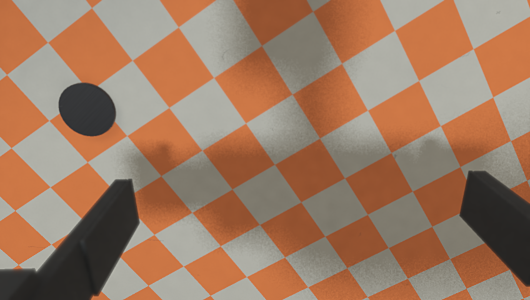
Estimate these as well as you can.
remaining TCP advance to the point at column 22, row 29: 2 inches
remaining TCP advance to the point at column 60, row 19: 2 inches
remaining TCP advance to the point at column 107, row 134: 2 inches
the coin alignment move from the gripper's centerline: Left 3 inches; up 1 inch
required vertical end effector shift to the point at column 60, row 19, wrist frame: Up 2 inches
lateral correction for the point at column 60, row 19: Left
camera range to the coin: 6 inches
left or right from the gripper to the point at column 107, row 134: Left
